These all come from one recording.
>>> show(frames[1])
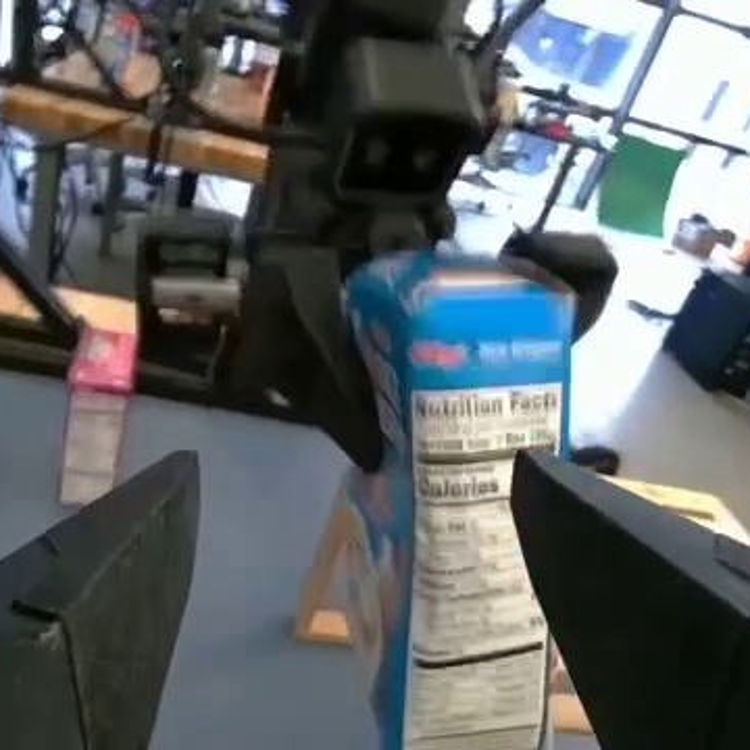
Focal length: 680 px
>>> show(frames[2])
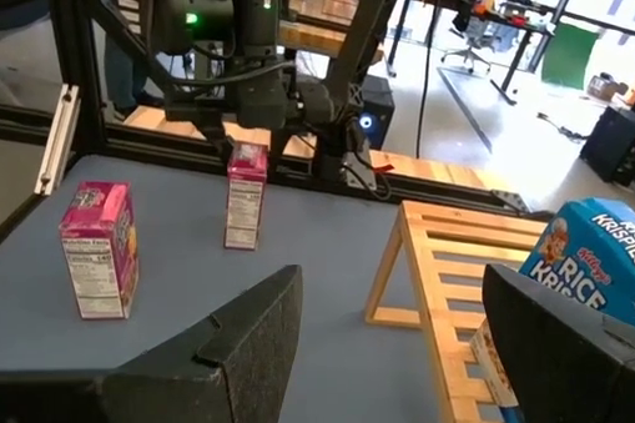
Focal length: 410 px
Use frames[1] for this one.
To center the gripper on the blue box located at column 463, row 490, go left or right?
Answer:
Right, as far as I can tell.
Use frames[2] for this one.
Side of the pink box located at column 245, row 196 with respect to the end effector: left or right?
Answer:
Left!
